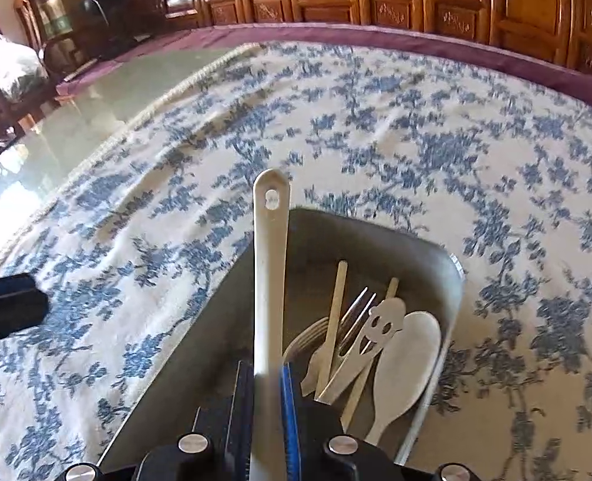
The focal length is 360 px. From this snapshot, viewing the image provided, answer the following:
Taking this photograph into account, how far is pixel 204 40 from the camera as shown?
118.7cm

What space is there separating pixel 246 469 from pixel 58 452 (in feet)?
0.68

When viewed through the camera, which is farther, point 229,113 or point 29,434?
point 229,113

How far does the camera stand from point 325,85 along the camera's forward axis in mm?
475

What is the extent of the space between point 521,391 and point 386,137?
0.909ft

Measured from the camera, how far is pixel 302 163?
349 millimetres

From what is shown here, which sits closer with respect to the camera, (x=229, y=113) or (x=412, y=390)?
(x=412, y=390)

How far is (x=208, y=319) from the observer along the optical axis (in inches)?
7.33

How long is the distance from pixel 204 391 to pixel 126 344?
8.2 cm

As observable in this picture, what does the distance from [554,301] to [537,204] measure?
0.349ft

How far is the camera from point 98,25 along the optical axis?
133.9cm

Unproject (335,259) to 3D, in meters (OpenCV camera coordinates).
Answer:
(0.026, 0.012, 0.242)

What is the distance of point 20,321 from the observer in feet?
0.40

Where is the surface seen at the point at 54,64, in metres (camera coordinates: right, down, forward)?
(-1.074, -0.864, 1.256)

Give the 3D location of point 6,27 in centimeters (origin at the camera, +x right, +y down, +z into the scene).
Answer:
(-148.7, -123.3, 121.4)

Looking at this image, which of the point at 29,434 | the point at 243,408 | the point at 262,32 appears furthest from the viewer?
the point at 262,32

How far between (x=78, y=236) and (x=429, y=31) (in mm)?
1183

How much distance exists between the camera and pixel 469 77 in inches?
18.65

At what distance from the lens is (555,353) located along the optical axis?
18.8 cm

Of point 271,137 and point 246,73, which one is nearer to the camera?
point 271,137

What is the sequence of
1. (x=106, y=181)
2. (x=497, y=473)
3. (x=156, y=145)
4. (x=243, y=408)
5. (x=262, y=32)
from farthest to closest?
(x=262, y=32)
(x=156, y=145)
(x=106, y=181)
(x=497, y=473)
(x=243, y=408)

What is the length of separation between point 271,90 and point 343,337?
39.3cm

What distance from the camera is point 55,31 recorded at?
1.29 metres
